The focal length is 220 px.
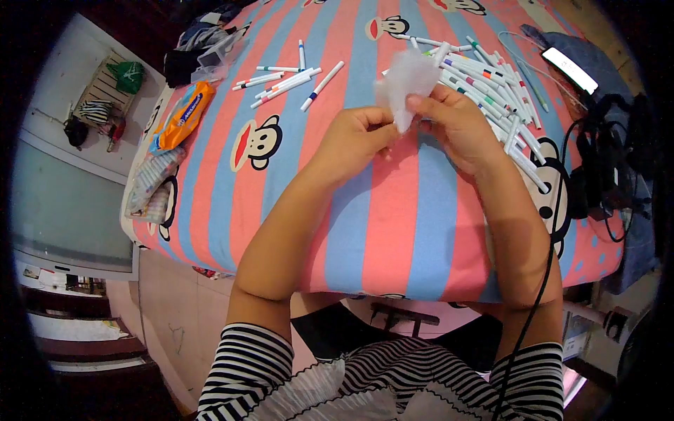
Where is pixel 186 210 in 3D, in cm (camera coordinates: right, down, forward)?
(-31.7, 0.1, 36.8)

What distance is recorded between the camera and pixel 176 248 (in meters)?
0.387

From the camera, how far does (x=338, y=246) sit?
28.9 centimetres

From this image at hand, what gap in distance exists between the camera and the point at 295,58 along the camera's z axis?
1.244 ft

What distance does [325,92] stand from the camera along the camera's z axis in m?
0.341

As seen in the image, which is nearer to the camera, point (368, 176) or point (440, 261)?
point (440, 261)

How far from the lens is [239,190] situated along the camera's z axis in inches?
13.25

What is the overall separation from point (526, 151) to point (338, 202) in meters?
0.299

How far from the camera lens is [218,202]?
1.127 ft

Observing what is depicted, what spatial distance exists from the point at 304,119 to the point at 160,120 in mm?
590

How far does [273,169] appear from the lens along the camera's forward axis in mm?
330

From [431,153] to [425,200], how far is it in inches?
2.59

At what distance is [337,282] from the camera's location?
30.0cm

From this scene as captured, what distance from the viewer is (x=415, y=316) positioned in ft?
2.521

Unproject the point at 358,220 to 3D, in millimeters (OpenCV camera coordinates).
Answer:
(25, 14, 284)

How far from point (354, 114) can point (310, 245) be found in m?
0.173

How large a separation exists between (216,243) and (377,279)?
28.4 cm

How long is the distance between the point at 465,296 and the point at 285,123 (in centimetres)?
40.0

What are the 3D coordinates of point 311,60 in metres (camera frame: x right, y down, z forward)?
(-0.057, -0.310, 0.370)
